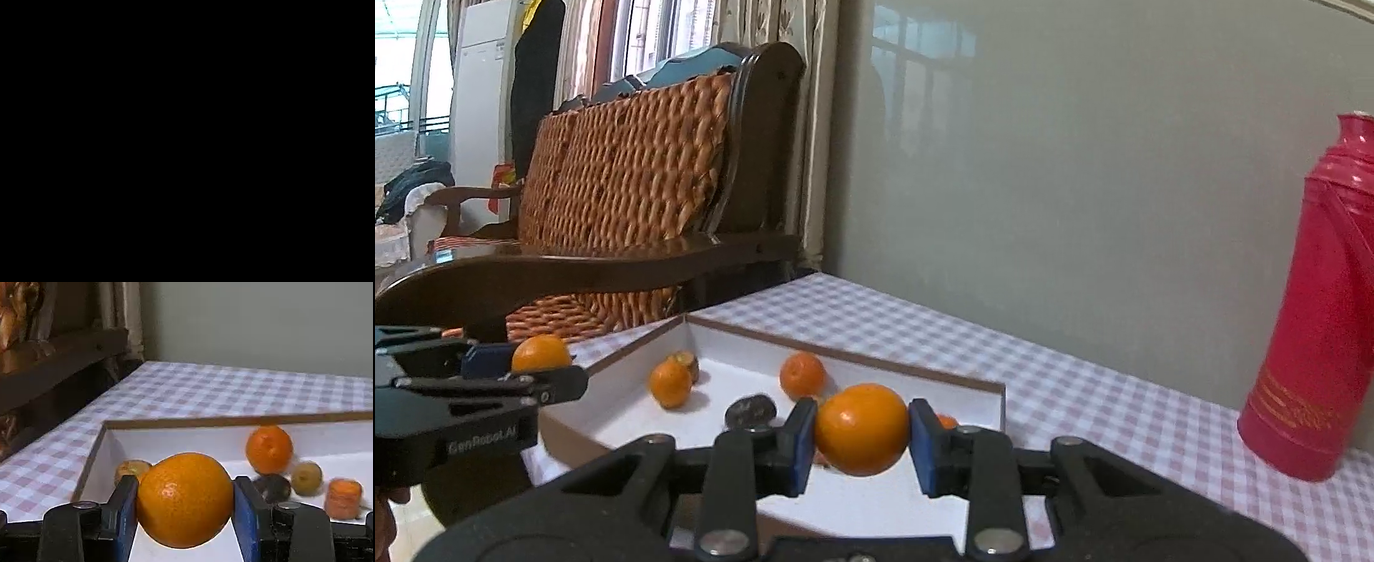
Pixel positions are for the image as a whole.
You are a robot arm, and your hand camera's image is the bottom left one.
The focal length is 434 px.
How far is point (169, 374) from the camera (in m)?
0.676
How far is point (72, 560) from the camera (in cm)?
7.7
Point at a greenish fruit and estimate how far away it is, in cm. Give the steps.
Pixel: (305, 476)
Edge pixels: (304, 460), (309, 496)
Apparent size = √((309 - 304)² + (496 - 460)²) = 36 px
True size ≈ 2.9 cm
Depth = focal length × true size / apparent size = 434 × 2.9 / 36 = 35.0 cm
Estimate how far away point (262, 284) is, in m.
0.684
